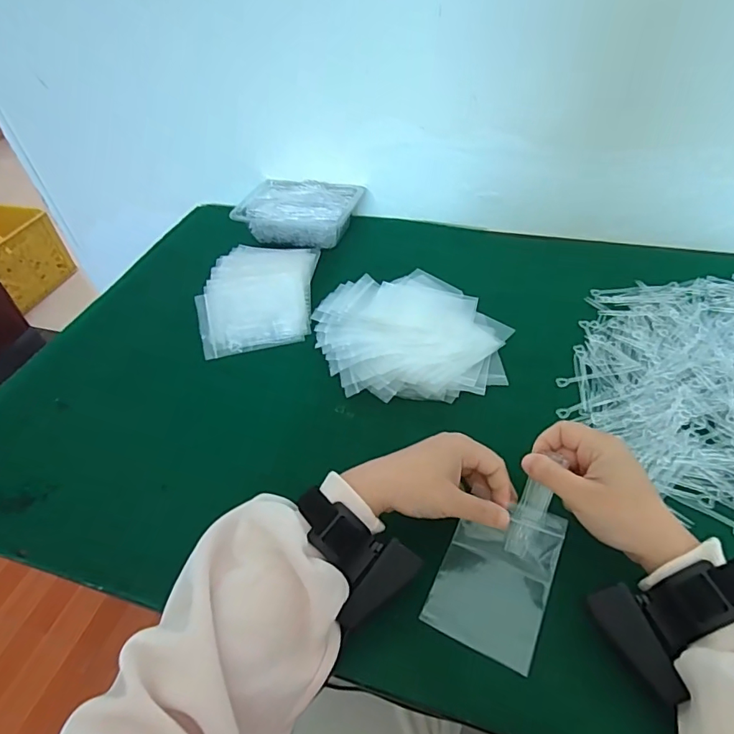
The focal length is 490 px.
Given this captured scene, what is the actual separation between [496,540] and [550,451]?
0.282 feet

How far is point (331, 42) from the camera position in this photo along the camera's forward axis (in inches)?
29.41

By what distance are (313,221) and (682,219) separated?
49.8cm

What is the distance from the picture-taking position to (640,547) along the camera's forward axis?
329 millimetres

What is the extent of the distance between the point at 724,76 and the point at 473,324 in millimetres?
400

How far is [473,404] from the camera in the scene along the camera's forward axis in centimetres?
50.8

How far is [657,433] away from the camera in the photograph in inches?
17.89

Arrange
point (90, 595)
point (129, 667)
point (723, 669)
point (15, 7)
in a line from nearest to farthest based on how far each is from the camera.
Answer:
point (723, 669) < point (129, 667) < point (15, 7) < point (90, 595)

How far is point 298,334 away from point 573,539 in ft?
1.197

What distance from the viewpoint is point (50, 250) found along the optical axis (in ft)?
6.516

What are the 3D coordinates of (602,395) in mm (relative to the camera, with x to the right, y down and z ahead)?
(240, 29, 497)

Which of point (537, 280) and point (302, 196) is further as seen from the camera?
point (302, 196)

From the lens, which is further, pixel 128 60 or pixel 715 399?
pixel 128 60

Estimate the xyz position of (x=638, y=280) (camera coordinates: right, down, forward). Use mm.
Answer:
(344, -109, 618)

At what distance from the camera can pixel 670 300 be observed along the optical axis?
582 mm

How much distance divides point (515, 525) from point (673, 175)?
1.704 ft

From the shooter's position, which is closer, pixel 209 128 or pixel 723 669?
pixel 723 669

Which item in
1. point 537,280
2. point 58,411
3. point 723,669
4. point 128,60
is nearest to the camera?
point 723,669

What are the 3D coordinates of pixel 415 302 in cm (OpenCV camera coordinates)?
(6.0, -7.9, 59.7)

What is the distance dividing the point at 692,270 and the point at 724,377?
0.201 m

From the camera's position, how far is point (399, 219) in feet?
2.522

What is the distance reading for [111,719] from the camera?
28.3 cm

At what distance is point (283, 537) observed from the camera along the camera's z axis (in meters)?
0.335
